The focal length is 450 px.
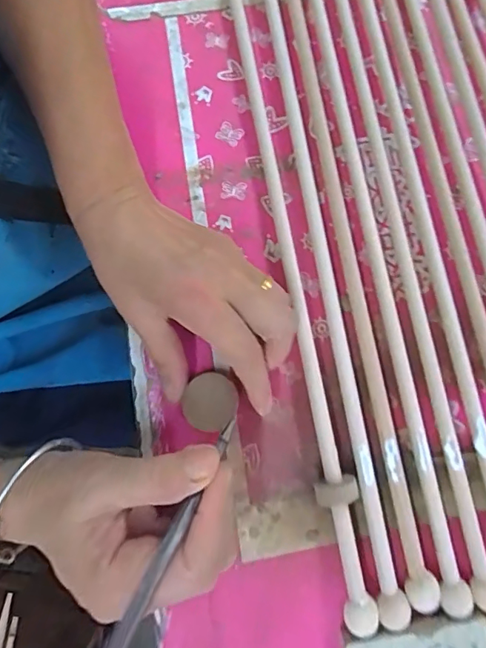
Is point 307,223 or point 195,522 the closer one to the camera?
point 195,522

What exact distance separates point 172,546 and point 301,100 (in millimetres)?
288

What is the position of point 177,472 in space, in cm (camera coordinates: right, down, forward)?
(-3.1, 6.9, 25.3)

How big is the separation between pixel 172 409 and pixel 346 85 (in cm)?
26.6

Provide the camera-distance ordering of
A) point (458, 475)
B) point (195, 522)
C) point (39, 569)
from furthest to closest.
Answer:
point (39, 569)
point (458, 475)
point (195, 522)

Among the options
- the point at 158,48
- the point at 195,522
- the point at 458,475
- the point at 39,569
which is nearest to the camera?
the point at 195,522

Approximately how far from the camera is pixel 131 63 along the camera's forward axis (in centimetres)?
32.7

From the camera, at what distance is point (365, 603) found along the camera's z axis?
294mm

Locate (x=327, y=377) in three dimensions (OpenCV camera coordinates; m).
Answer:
(0.058, 0.031, 0.315)

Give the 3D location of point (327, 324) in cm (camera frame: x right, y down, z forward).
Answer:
(5.9, -0.4, 31.5)

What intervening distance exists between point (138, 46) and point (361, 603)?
1.319 ft

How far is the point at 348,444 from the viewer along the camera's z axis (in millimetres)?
311

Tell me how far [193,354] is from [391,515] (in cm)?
15.9

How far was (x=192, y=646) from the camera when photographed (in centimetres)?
31.9

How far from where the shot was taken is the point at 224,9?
32.0 cm

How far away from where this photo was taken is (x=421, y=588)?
29.6cm

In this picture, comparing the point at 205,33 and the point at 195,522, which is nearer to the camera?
the point at 195,522

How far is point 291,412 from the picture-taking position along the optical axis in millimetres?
317

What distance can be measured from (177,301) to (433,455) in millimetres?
191

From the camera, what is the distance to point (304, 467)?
31.5cm

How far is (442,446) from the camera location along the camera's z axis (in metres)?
0.299

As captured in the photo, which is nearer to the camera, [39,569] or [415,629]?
[415,629]

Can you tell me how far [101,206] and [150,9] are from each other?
189 mm
